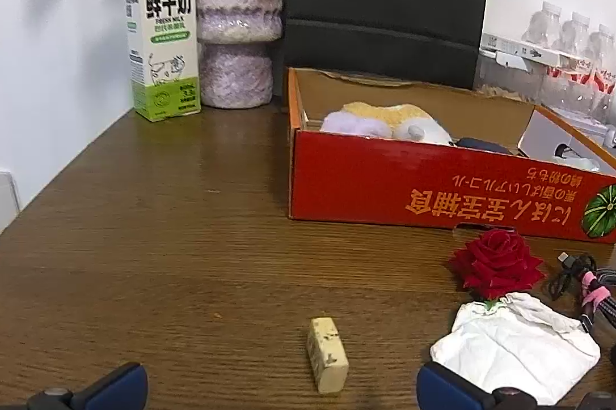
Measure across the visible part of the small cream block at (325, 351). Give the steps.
True size ≈ 3.8 cm
Edge pixels: (317, 317), (336, 393)
Apparent size = sqrt((336 - 317)^2 + (393 - 317)^2) = 78 px
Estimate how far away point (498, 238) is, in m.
0.255
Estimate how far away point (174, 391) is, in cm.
19.3
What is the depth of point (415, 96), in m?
0.470
